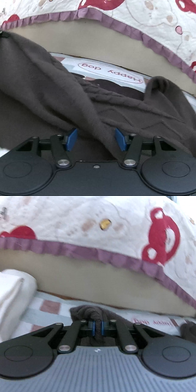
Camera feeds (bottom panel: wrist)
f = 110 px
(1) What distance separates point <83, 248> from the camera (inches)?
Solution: 15.1 inches
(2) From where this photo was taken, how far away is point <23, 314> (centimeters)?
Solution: 28.9 centimeters
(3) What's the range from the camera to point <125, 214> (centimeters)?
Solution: 33.3 centimeters
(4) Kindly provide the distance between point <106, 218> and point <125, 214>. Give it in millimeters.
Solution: 75 millimeters
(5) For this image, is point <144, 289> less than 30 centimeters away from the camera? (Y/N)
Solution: N
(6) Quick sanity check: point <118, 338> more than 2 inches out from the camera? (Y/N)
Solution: Y
